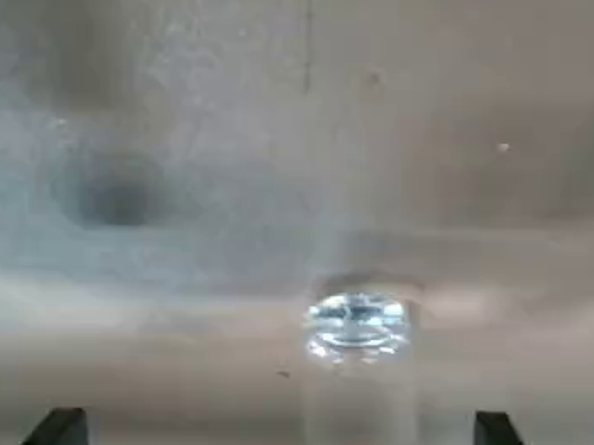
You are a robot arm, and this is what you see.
in-plane offset from the tool axis to the sample vial at [359, 442]: right 0.019 meters, then down 0.018 meters
